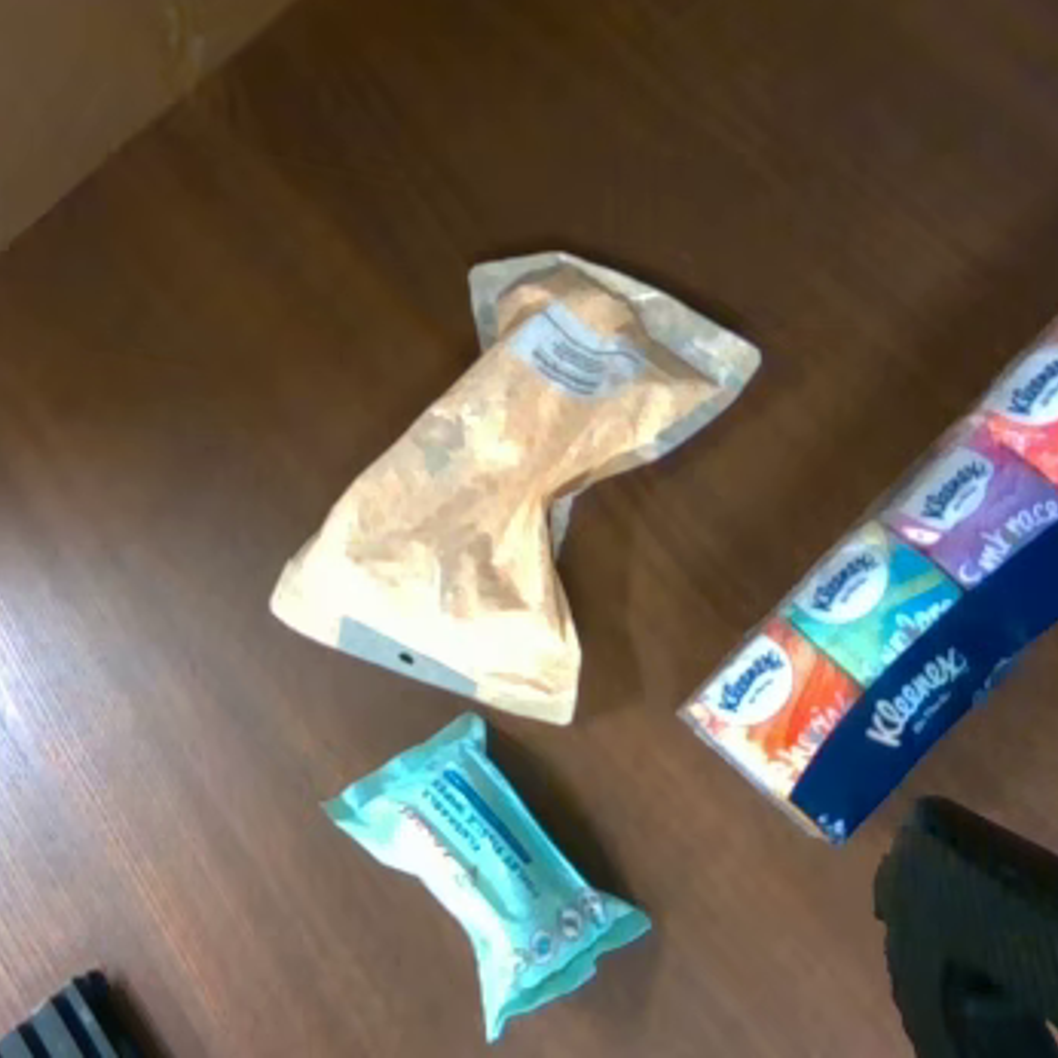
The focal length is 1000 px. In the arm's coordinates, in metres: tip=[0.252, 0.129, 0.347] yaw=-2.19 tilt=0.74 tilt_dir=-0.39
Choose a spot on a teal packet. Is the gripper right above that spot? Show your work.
Teal packet: at (438, 814)
Spot straight below the gripper: (564, 797)
Gap right in the image ≈ -0.049 m
Gap up in the image ≈ -0.007 m
Image right, in the arm's axes = (cos(yaw), sin(yaw)) = (cos(-2.19), sin(-2.19)) = (-0.580, -0.814)
Image up, in the arm's axes = (-sin(yaw), cos(yaw)) = (0.814, -0.580)
Move = gap right · image right + gap up · image up = -0.049 · (-0.580, -0.814) + (-0.007) · (0.814, -0.580) = (0.023, 0.044) m
Goal = tip + move = (0.252, 0.129) + (0.023, 0.044) = (0.275, 0.173) m
Length of the move = √(0.023² + 0.044²) = 0.050 m
Lined up (within 0.02 m)? 0.050 ≥ 0.02, so no
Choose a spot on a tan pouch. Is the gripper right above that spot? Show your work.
Tan pouch: at (417, 585)
Spot straight below the gripper: (564, 797)
Gap right in the image ≈ -0.061 m
Gap up in the image ≈ 0.091 m
Image right, in the arm's axes = (cos(yaw), sin(yaw)) = (cos(-2.19), sin(-2.19)) = (-0.580, -0.814)
Image up, in the arm's axes = (-sin(yaw), cos(yaw)) = (0.814, -0.580)
Move = gap right · image right + gap up · image up = -0.061 · (-0.580, -0.814) + 0.091 · (0.814, -0.580) = (0.109, -0.003) m
Goal = tip + move = (0.252, 0.129) + (0.109, -0.003) = (0.361, 0.126) m
Length of the move = √(0.109² + (-0.003)²) = 0.109 m
Lined up (within 0.02 m)? 0.109 ≥ 0.02, so no
